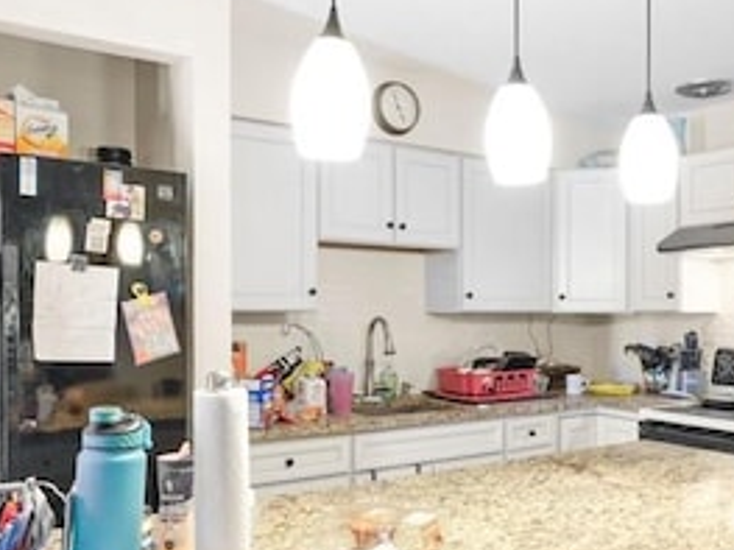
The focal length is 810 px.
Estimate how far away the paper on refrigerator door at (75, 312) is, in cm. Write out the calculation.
Edges: (74, 262), (74, 364)
Actual size ≈ 30.6 cm
Apparent size = 364 - 262 = 102 px
Distance = focal length * actual size / apparent size = 810 * 30.6 / 102 = 243.0 cm
